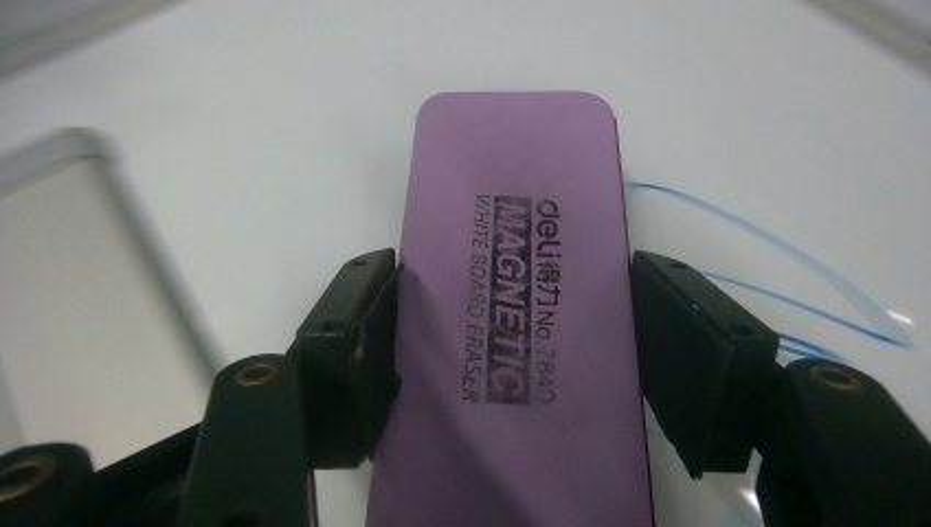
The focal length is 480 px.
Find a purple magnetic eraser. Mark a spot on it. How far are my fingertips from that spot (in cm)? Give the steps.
Where the fingertips would meet: at (502, 291), depth ≈ 11.2 cm
Purple magnetic eraser: at (512, 446), depth ≈ 7.7 cm
Ahead = object depth − fingertip depth = 7.7 − 11.2 = -3.5 cm
Right of the fingertips ≈ -0.1 cm
Down from the fingertips ≈ 2.3 cm
Distance = √(ahead² + right² + down²) = √((-3.5)² + (-0.1)² + 2.3²) = 4.2 cm
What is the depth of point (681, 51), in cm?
16.7
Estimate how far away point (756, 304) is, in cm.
12.8
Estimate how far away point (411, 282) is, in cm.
8.8
